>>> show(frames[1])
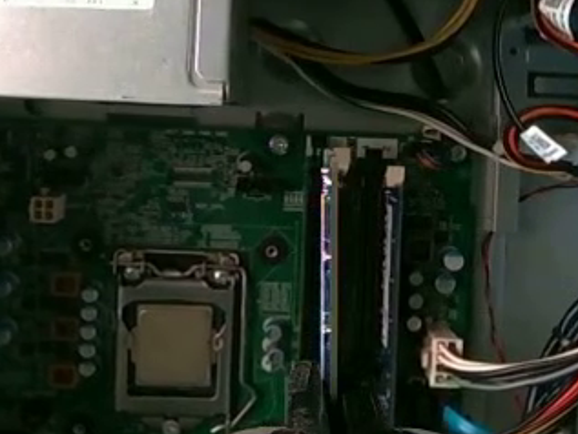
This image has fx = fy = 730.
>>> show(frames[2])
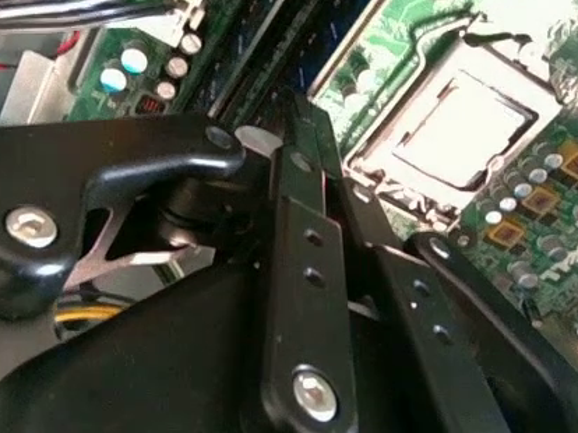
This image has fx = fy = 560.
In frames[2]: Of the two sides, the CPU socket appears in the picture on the right.
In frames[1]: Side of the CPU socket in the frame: left.
